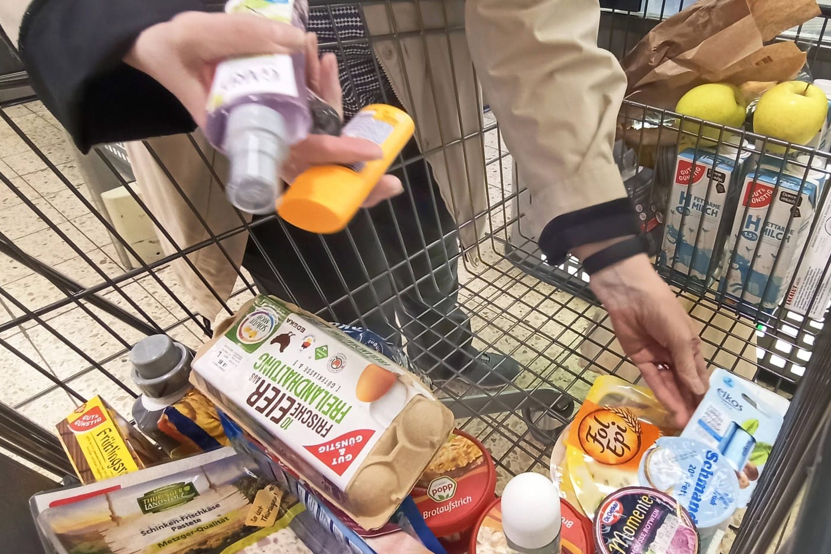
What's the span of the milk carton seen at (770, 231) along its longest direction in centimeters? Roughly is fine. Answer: around 17 cm
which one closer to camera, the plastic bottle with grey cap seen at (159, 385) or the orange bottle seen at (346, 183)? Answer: the orange bottle
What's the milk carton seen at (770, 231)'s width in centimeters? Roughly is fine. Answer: around 8 cm
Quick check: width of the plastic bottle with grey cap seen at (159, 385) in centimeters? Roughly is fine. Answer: around 5 cm
